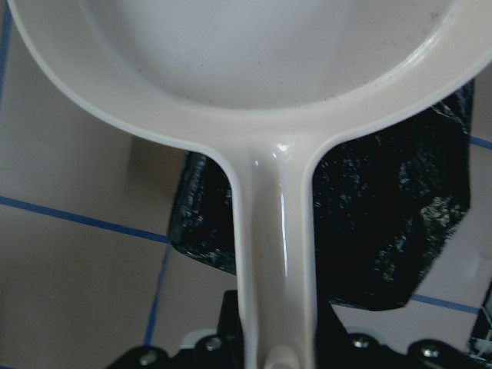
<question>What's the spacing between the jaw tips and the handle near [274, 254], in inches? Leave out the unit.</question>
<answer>1.5</answer>
